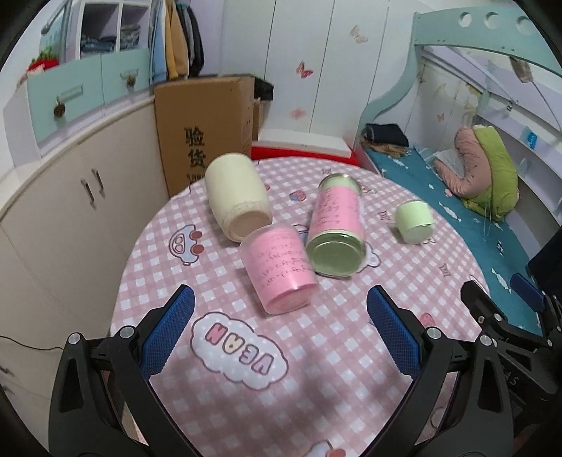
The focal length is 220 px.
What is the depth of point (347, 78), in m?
1.239
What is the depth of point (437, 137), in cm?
141.8
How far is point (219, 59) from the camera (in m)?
1.126
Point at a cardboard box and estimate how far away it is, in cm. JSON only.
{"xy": [203, 116], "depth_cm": 83.6}
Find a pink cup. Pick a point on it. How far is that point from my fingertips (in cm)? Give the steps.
Where the fingertips would meet: at (280, 282), depth: about 13.1 cm
Pink cup: at (274, 257), depth: about 18.8 cm
Ahead = object depth - fingertip depth = 18.8 - 13.1 = 5.7 cm
Right of the fingertips: about -0.6 cm
Down from the fingertips: about -0.7 cm
Distance = sqrt(ahead^2 + right^2 + down^2) = sqrt(5.7^2 + (-0.6)^2 + (-0.7)^2) = 5.8 cm
